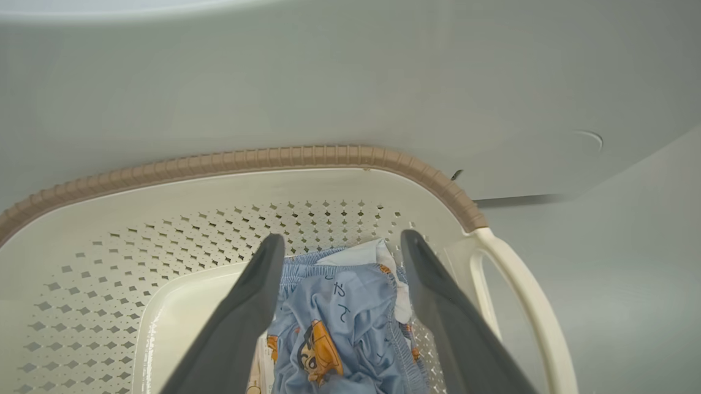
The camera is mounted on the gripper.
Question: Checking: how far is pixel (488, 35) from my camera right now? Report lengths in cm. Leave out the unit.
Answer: 14.2

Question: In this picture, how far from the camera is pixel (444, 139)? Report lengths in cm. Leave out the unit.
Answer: 24.2

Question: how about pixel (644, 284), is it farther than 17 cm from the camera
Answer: yes

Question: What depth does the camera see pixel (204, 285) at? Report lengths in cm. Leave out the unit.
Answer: 26.0

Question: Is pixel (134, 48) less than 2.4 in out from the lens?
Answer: no

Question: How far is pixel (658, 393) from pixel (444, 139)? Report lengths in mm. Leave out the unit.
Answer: 360

